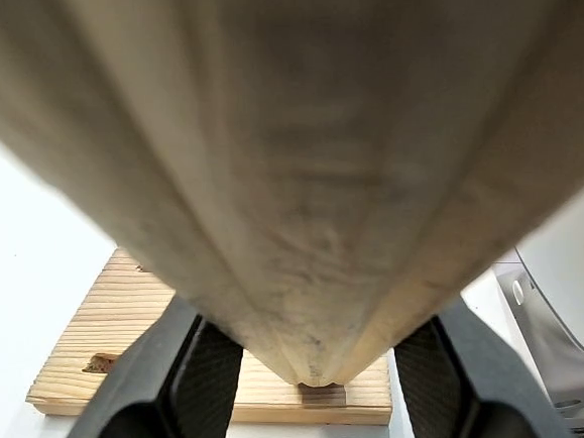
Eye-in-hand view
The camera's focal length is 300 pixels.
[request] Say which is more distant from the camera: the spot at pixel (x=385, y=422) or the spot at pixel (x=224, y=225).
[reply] The spot at pixel (x=385, y=422)
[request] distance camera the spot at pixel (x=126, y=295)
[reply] Approx. 0.254 m
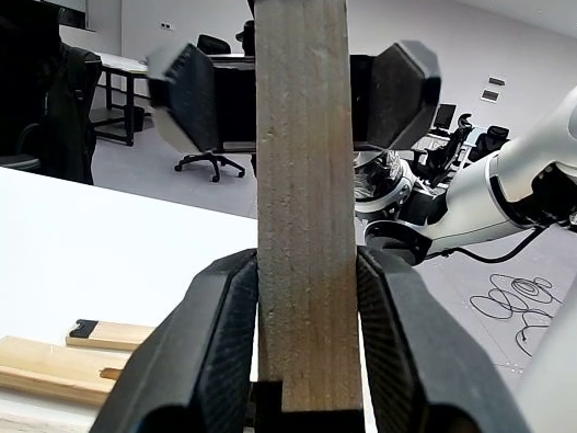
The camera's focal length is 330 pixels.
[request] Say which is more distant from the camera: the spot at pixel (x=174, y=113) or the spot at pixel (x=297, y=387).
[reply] The spot at pixel (x=174, y=113)
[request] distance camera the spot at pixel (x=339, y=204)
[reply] Approx. 0.095 m
